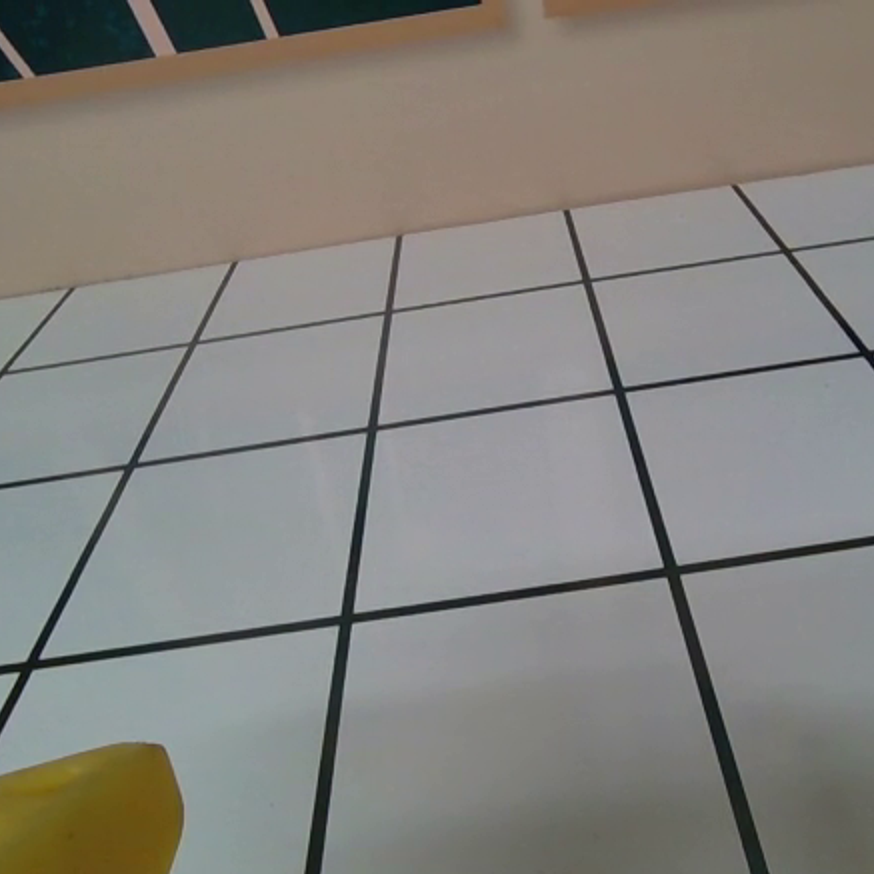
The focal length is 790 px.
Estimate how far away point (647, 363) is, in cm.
33.0
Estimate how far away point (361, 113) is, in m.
0.427
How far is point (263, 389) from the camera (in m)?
0.353
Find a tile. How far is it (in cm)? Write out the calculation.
Location: (531, 785)
Edge pixels: (333, 798), (711, 744)
Span in the image = √((711 - 333)² + (798 - 744)²) = 382 px
Real span ≈ 9.5 cm
Depth = focal length × real span / span in the image = 790 × 9.5 / 382 = 19.6 cm
